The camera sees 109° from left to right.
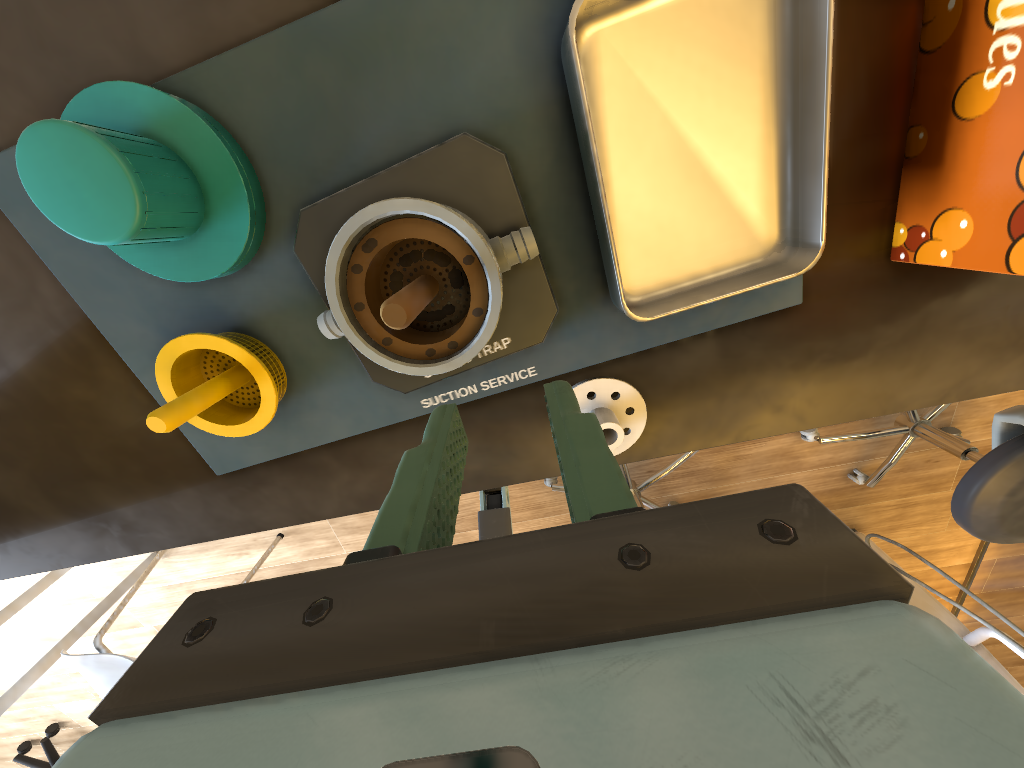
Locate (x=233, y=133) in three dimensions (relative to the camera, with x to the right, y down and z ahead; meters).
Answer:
(-0.148, -0.133, 0.195)

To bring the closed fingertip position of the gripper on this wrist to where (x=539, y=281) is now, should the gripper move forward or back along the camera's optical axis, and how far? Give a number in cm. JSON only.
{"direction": "forward", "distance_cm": 6.4}

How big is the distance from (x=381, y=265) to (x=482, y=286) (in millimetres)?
61

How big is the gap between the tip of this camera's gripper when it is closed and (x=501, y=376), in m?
0.104

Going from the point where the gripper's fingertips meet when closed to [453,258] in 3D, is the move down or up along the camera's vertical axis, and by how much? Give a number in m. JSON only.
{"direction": "up", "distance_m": 0.080}

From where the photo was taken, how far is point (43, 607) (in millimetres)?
1684

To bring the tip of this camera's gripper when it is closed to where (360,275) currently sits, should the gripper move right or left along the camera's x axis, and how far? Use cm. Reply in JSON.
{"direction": "left", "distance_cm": 7.1}

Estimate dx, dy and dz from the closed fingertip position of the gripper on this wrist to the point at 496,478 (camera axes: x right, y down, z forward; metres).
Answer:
(-0.010, 0.065, 0.150)

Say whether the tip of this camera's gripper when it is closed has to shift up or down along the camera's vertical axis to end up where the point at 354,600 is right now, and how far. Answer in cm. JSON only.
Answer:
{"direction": "down", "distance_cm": 2.2}

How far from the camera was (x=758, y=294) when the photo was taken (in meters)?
0.235

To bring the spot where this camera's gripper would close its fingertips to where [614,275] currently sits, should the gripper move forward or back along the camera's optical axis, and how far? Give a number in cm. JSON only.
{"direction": "forward", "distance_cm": 4.9}

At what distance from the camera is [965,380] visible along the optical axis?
0.891 feet

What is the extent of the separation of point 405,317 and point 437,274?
0.220 feet

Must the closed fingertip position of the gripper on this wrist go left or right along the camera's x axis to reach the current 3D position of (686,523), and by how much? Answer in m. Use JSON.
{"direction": "right", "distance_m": 0.031}

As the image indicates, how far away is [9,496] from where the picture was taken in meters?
0.302

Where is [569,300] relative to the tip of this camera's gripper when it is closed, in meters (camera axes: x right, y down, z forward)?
(0.040, -0.066, 0.082)

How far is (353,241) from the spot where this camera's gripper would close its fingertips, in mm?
107

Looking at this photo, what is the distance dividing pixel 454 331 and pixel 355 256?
2.31 inches

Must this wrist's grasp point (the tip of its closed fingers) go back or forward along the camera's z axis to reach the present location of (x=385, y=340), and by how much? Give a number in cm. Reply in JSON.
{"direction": "forward", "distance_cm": 4.0}

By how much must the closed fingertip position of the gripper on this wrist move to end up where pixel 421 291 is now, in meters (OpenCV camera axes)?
(-0.038, -0.055, 0.016)
